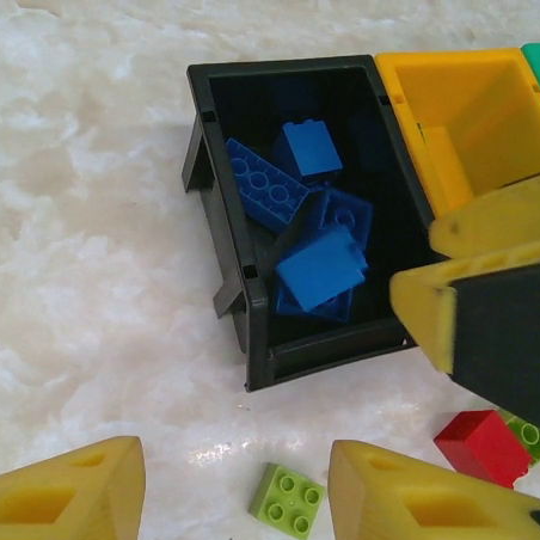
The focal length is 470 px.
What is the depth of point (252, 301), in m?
0.229
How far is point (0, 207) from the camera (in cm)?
29.5
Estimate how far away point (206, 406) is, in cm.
28.8
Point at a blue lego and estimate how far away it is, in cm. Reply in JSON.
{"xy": [304, 148], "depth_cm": 31.4}
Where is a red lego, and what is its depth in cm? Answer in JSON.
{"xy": [478, 442], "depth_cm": 28.6}
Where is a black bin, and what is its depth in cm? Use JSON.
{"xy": [245, 100], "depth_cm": 28.7}
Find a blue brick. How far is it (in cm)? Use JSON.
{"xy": [327, 265], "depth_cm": 25.7}
